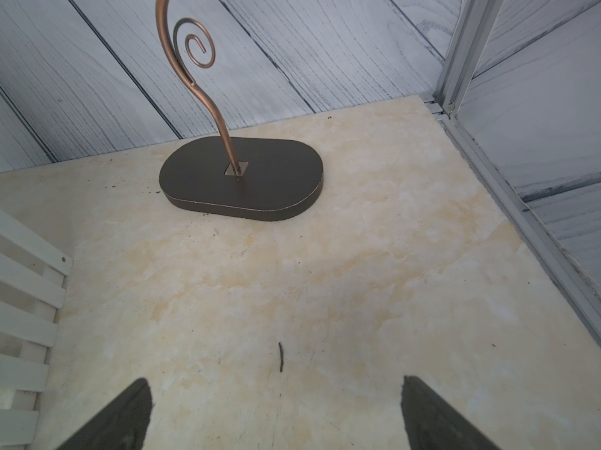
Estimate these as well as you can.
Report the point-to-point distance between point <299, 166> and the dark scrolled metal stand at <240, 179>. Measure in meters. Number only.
0.070
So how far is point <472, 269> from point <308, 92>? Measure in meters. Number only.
0.298
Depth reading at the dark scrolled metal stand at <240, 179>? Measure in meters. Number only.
0.295
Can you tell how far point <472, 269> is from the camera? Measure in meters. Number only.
0.232
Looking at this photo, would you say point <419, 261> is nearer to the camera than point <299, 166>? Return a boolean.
True
